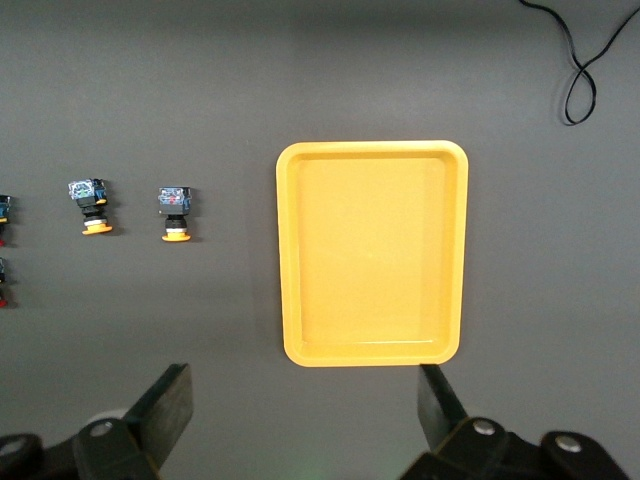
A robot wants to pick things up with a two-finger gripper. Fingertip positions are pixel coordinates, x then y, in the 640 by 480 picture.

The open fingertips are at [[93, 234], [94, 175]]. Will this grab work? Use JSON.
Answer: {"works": true}

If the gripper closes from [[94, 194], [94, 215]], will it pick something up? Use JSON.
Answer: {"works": false, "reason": "too_narrow"}

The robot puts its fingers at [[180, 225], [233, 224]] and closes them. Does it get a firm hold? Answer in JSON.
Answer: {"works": false, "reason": "finger_hits_object"}

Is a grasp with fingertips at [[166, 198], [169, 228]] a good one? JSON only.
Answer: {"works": false, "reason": "too_narrow"}

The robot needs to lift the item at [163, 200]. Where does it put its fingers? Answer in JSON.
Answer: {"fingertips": [[151, 210], [205, 210]]}

